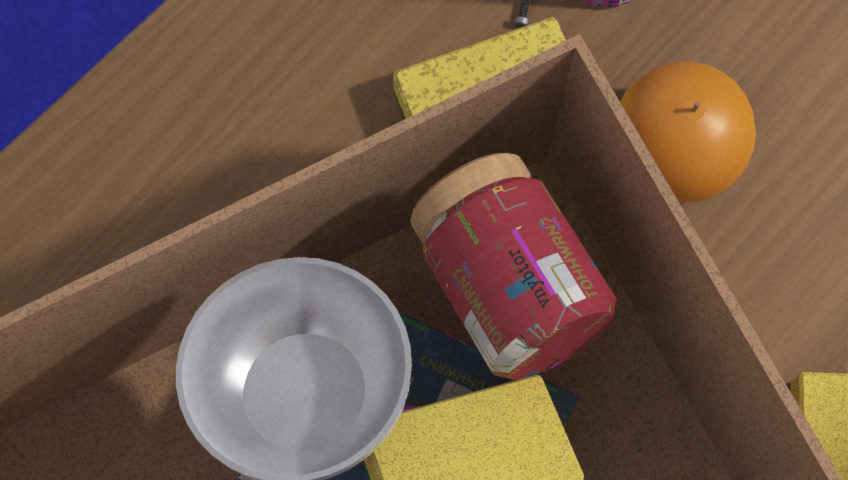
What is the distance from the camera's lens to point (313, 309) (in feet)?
2.682

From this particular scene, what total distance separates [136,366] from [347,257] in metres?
0.134

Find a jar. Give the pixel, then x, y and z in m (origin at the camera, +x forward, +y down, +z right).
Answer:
(512, 266), at (0.781, 0.013, 0.042)

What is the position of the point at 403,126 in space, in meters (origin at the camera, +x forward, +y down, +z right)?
(0.786, -0.054, -0.010)

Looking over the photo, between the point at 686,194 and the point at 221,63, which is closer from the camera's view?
the point at 686,194

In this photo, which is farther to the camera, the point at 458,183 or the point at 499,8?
the point at 499,8

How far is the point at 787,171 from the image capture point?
3.148ft

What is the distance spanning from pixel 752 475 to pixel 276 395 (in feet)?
0.839

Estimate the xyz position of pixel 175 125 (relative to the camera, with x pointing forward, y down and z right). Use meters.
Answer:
(0.965, -0.067, -0.146)

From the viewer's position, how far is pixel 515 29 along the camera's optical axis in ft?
3.223

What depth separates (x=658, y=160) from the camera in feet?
2.941

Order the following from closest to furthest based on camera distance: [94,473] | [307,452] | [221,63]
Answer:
1. [307,452]
2. [94,473]
3. [221,63]

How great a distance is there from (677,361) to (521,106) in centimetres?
17.1

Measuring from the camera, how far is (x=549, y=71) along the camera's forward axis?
81.1 centimetres

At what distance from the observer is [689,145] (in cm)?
89.0

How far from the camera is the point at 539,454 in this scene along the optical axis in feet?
2.597

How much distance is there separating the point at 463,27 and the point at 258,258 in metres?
0.216

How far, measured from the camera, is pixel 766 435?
80.3 cm
